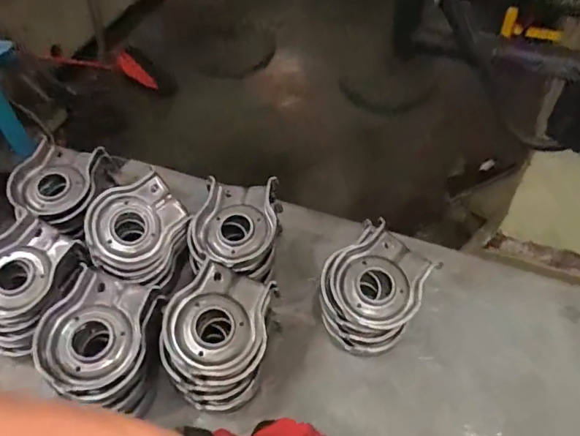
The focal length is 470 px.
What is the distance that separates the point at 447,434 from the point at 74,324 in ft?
1.37

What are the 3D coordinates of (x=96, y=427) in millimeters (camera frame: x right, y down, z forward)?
(-127, 137, 308)

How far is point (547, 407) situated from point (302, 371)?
270 mm

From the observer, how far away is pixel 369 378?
21.23 inches

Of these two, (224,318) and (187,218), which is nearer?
(224,318)

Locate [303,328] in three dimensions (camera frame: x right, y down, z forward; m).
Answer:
(0.017, 0.137, 0.587)

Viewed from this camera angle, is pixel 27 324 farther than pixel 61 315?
Yes

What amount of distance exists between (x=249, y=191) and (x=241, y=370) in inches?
9.45

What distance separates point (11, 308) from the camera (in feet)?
1.78

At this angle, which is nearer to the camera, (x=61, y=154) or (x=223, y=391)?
(x=223, y=391)

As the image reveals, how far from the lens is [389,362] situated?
547mm

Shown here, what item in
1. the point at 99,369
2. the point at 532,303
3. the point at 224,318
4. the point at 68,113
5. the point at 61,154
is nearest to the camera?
the point at 99,369

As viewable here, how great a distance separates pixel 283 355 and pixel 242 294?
9.0 cm

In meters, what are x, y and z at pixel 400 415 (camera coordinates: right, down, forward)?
(0.122, 0.218, 0.519)

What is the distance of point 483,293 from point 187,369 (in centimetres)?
36.9

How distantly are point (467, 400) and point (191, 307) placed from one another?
32.3 cm

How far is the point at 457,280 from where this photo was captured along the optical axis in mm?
593

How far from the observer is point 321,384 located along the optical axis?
539 mm

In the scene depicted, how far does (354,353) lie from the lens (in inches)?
21.56

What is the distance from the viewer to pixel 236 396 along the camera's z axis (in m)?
0.52

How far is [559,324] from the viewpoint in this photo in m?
0.57

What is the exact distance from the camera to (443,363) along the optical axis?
54.6 centimetres

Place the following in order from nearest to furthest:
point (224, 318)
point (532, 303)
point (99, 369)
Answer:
1. point (99, 369)
2. point (224, 318)
3. point (532, 303)
